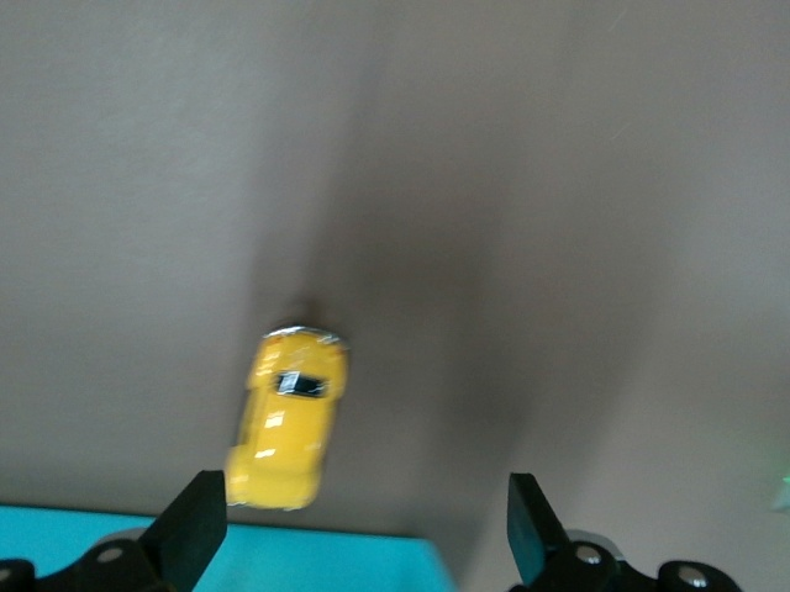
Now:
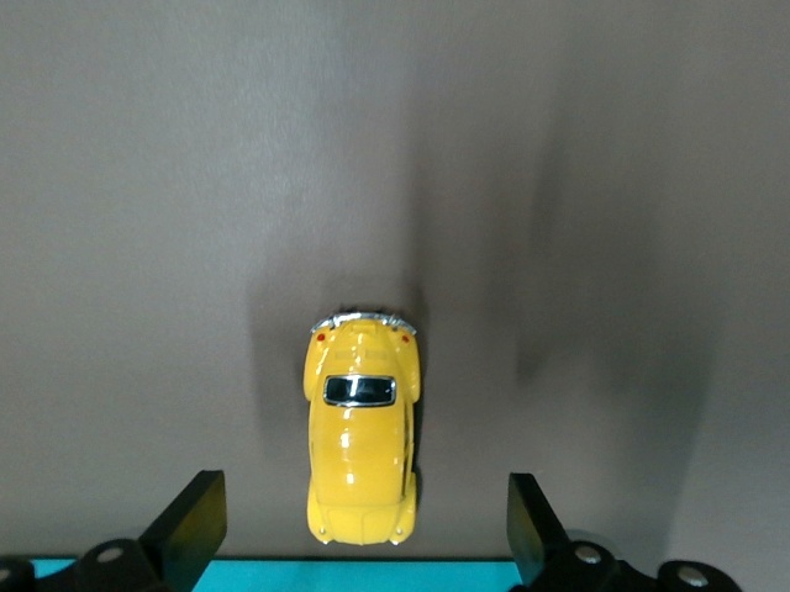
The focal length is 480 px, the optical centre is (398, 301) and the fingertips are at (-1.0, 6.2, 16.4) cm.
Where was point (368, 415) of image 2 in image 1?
[304, 405]
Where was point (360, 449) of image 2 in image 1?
[294, 432]
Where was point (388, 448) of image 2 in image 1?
[314, 433]
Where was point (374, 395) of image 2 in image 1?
[311, 391]
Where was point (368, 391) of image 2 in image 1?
[307, 387]
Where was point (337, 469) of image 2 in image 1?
[271, 445]
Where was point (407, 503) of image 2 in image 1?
[315, 477]
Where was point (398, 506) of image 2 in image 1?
[307, 478]
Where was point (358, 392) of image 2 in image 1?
[299, 387]
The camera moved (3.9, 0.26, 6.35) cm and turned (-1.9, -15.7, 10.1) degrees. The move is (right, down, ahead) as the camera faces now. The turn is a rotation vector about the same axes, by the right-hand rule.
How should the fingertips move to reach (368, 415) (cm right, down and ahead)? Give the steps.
In image 1: (304, 405)
Lens distortion: small
Without the rotation = (304, 405) rotated by (1.9, 15.7, -10.1) degrees = (454, 391)
Parallax in x = 454 - 368 = 86 px
Pixels from centre = 454 - 398 = 56 px
Depth = (focal length × move right - pixels from centre × move ahead) / parallax = (480 × 3.9 - 56 × 6.35) / 86 = (1872 - 355.6) / 86 = 1516.4 / 86 = 17.6 cm
Right of the camera = (x - centre x) × depth / focal length = (368 - 398) × 17.6 / 480 = -1.1 cm
Down from the camera = (y - centre y) × depth / focal length = (415 - 301) × 17.6 / 480 = 4.2 cm
From the fingertips = (right, down, depth) - fingertips = (-1.1, 4.2, 17.6) - (-1.0, 6.2, 16.4) = (-0.1, -2.0, 1.2) cm
Is that point where the fingertips would close? no
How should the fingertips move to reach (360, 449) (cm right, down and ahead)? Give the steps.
In image 1: (294, 432)
Lens distortion: small
Without the rotation = (294, 432) rotated by (1.9, 15.7, -10.1) degrees = (449, 418)
Parallax in x = 449 - 360 = 89 px
Pixels from centre = 449 - 398 = 51 px
Depth = (focal length × move right - pixels from centre × move ahead) / parallax = (480 × 3.9 - 51 × 6.35) / 89 = (1872 - 323.85) / 89 = 1548.15 / 89 = 17.4 cm
Right of the camera = (x - centre x) × depth / focal length = (360 - 398) × 17.4 / 480 = -1.4 cm
Down from the camera = (y - centre y) × depth / focal length = (449 - 301) × 17.4 / 480 = 5.4 cm
From the fingertips = (right, down, depth) - fingertips = (-1.4, 5.4, 17.4) - (-1.0, 6.2, 16.4) = (-0.4, -0.8, 1.0) cm
Is that point where the fingertips would close? maybe
